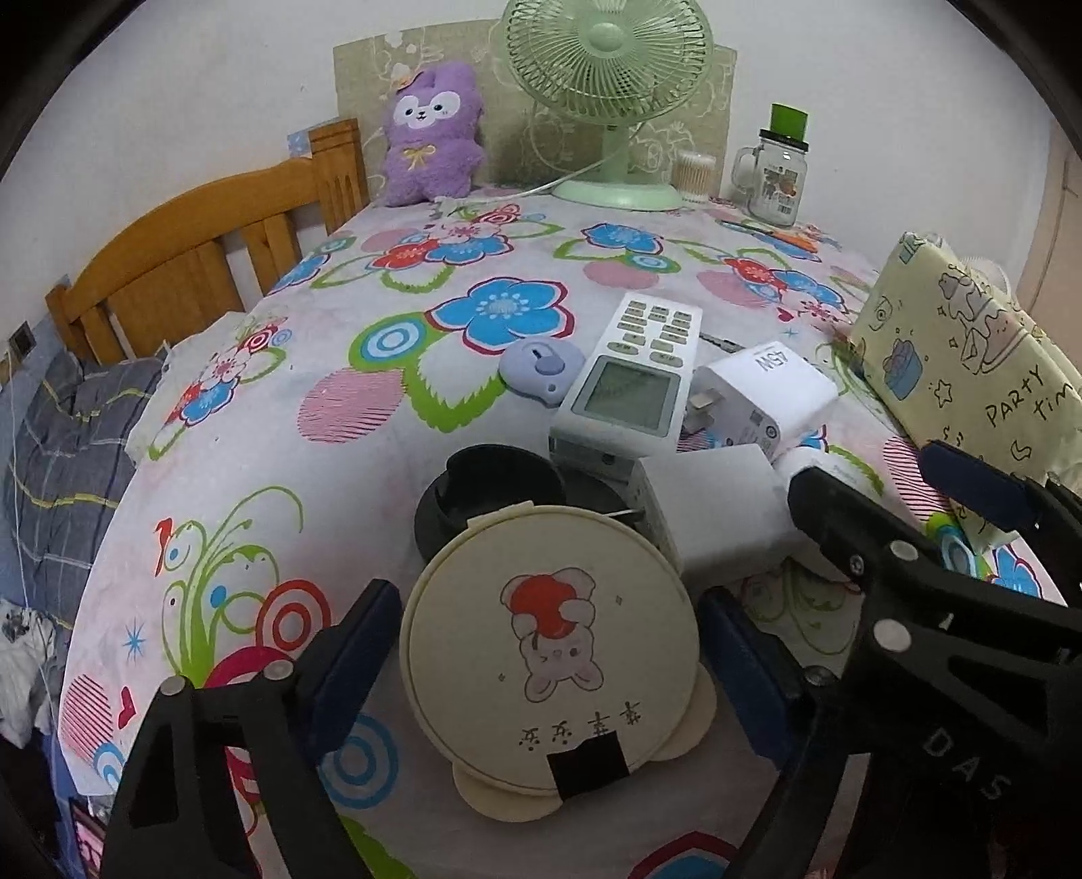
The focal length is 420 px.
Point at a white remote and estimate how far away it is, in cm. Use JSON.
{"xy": [621, 413], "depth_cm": 14.5}
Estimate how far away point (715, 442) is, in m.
0.164
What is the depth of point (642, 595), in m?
0.098
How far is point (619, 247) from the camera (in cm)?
31.2
